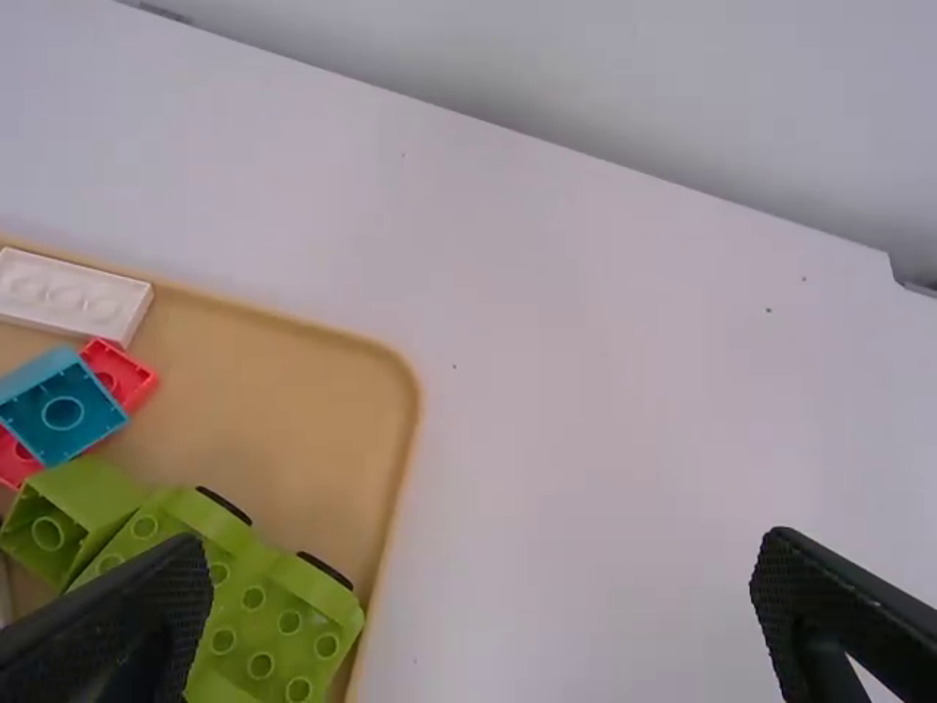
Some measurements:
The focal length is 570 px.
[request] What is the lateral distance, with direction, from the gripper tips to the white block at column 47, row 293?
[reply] Looks like 193 mm left.
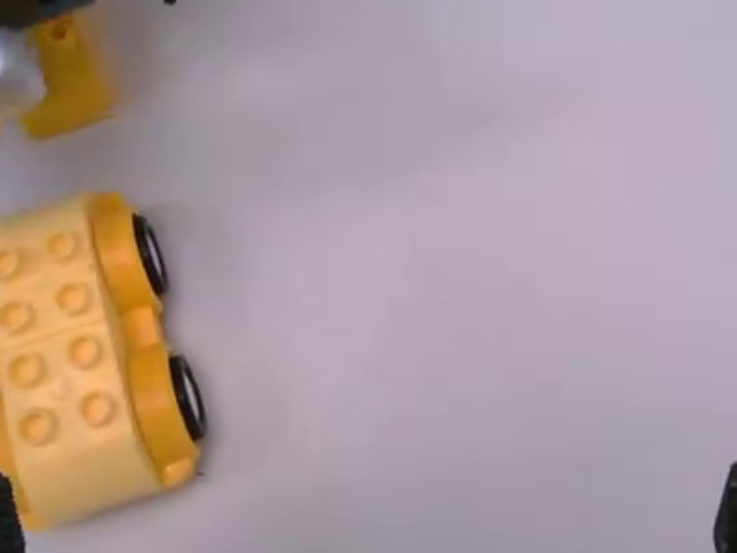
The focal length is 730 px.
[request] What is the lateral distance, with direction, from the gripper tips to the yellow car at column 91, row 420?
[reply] Looks like 71 mm left.
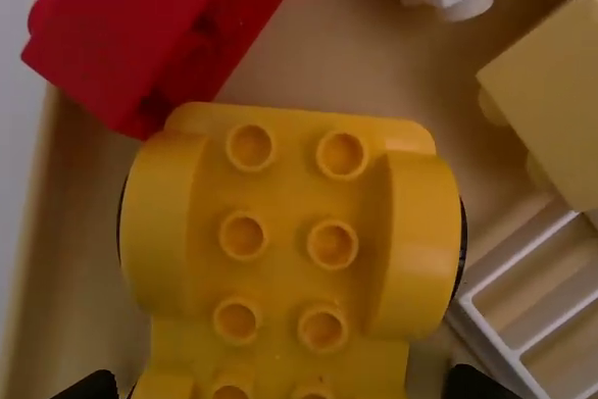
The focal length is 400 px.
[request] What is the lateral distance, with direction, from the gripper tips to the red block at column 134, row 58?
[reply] Looks like 24 mm left.
